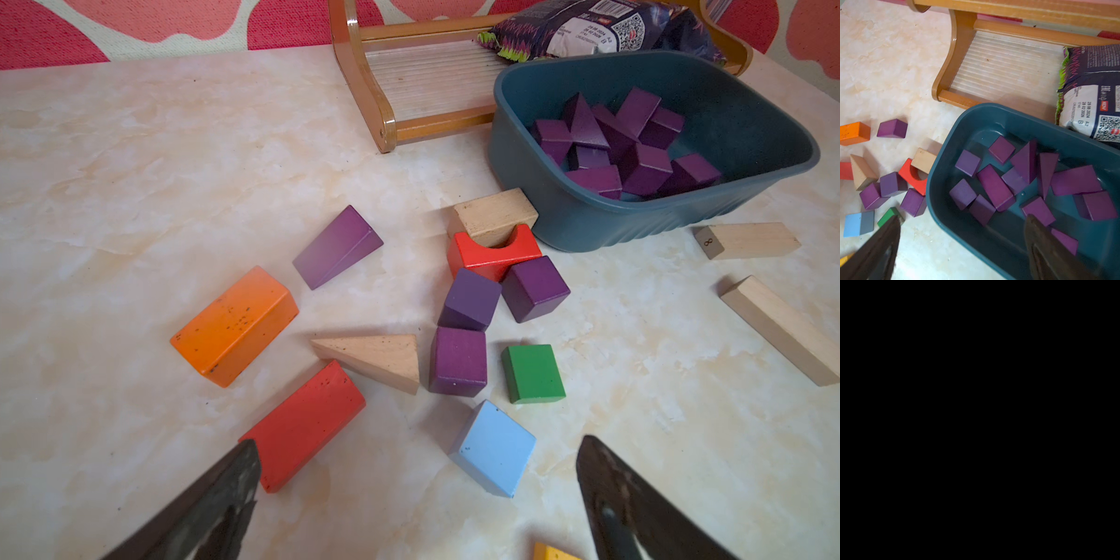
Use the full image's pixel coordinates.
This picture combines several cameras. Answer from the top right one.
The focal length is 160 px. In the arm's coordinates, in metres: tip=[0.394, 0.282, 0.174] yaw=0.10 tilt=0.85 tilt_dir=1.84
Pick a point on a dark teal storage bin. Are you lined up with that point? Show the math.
Dark teal storage bin: pixel (936, 194)
Where the gripper would land, going straight down: (979, 210)
Gap right in the picture ≈ -0.056 m
Gap up in the picture ≈ 0.020 m
Picture right, in the arm's axes = (cos(yaw), sin(yaw)) = (cos(0.10), sin(0.10)) = (0.995, 0.100)
Picture up, in the arm's axes = (-sin(yaw), cos(yaw)) = (-0.100, 0.995)
Move = gap right · picture right + gap up · picture up = -0.056 · (0.995, 0.100) + 0.020 · (-0.100, 0.995) = (-0.058, 0.014) m
Target = tip + move = (0.394, 0.282) + (-0.058, 0.014) = (0.336, 0.296) m
Length of the move = √((-0.058)² + 0.014²) = 0.060 m
Lined up (within 0.02 m)? 0.060 ≥ 0.02, so no
